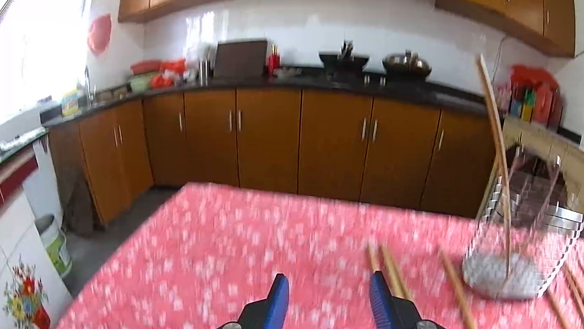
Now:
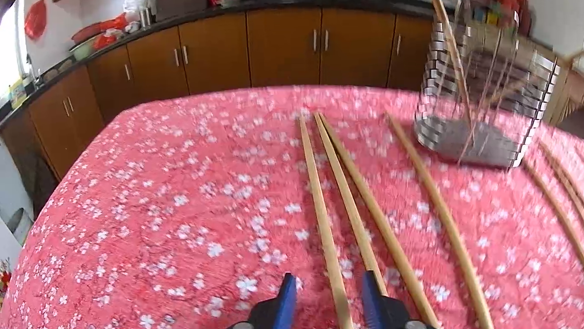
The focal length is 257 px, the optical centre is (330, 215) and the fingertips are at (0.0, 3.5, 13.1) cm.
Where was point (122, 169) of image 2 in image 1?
[199, 263]
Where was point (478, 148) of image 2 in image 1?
[511, 282]
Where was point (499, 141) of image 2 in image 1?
[528, 272]
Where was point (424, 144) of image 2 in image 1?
[468, 280]
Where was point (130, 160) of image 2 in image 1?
[208, 256]
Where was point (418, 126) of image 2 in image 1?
[465, 264]
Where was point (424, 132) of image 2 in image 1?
[469, 270]
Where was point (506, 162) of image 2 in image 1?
[532, 294]
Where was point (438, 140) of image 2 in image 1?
[479, 276]
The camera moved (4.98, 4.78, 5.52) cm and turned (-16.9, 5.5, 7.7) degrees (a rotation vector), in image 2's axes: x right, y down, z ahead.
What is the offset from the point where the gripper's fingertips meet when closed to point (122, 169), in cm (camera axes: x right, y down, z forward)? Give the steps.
In image 1: (199, 263)
Lens distortion: too large to triangulate
Depth ~ 20.5 cm
Right of the camera ~ -22.3 cm
Down from the camera ~ -4.9 cm
Offset = (right, down, depth) - fingertips = (-22.3, -4.9, 20.5) - (0.0, 3.5, 13.1) = (-22.3, -8.4, 7.4) cm
Is that point where the fingertips would close? no
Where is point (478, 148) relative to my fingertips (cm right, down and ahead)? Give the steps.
In image 1: (511, 282)
Lens distortion: too large to triangulate
Depth ~ 22.3 cm
Right of the camera ~ 15.0 cm
Down from the camera ~ -6.7 cm
Offset = (right, down, depth) - fingertips = (15.0, -6.7, 22.3) - (0.0, 3.5, 13.1) = (15.0, -10.2, 9.2) cm
Is that point where the fingertips would close? no
